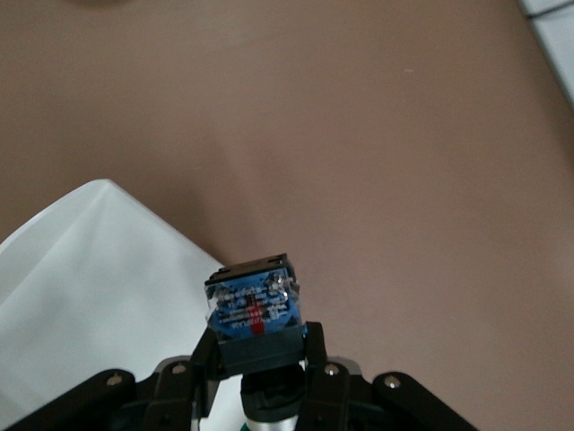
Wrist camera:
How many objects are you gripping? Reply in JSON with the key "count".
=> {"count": 1}
What is the depth value of pixel [431, 159]? I need it in cm. Digits only.
=> 44.9
How far off is pixel [270, 86] from whoever took this picture? I need it in cm. Digits only.
=> 44.5
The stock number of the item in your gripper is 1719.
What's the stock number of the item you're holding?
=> 1719
Between pixel [91, 175] and the point at [254, 309], which is nearer the lens?
=> point at [254, 309]
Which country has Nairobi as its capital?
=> Kenya
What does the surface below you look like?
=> It is a plain, smooth, tan-brown surface.
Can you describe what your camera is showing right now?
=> A black gripper holds a small blue and black object with a bit of red on it, above a brownish surface with a white sheet of soft-looking material on the left.
